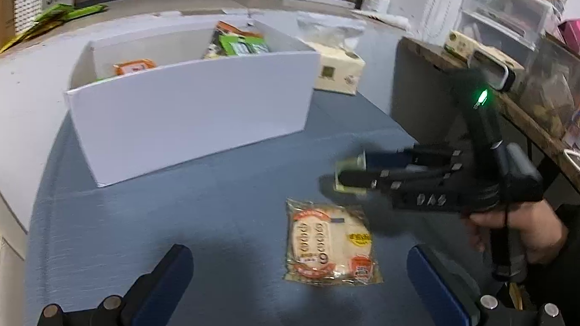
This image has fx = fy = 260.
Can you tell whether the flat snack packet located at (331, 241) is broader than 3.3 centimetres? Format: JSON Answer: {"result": true}
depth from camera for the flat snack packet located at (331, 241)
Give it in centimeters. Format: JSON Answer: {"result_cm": 22.2}
